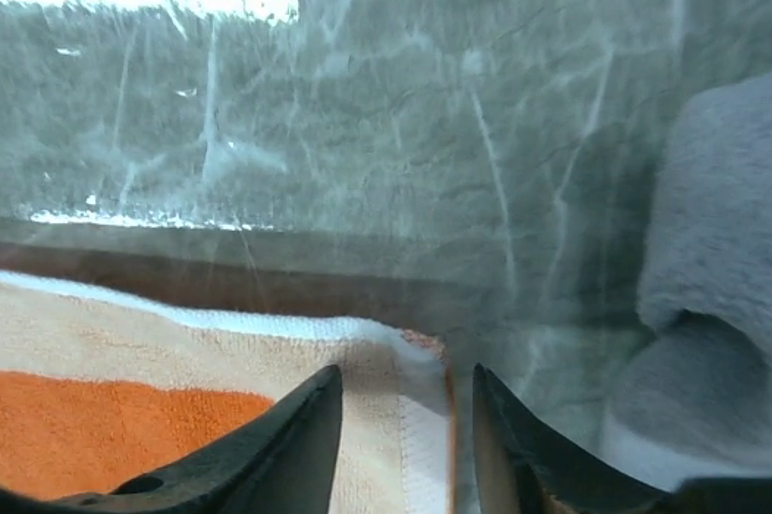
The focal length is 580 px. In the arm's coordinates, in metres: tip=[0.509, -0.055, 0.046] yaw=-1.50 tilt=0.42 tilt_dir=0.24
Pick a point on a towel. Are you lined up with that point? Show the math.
Towel: pixel (82, 386)
Where the gripper would land: (415, 333)
Gap right in the picture ≈ -0.110 m
Gap up in the picture ≈ -0.023 m
Picture right, in the arm's axes = (cos(yaw), sin(yaw)) = (cos(-1.50), sin(-1.50)) = (0.071, -0.997)
Picture up, in the arm's axes = (-sin(yaw), cos(yaw)) = (0.997, 0.071)
Move = gap right × picture right + gap up × picture up = -0.110 × (0.071, -0.997) + (-0.023) × (0.997, 0.071) = (-0.031, 0.108) m
Target = tip + move = (0.509, -0.055) + (-0.031, 0.108) = (0.478, 0.053) m
Distance to move = √((-0.031)² + 0.108²) = 0.112 m
Lined up (within 0.02 m)? 0.112 ≥ 0.02, so no
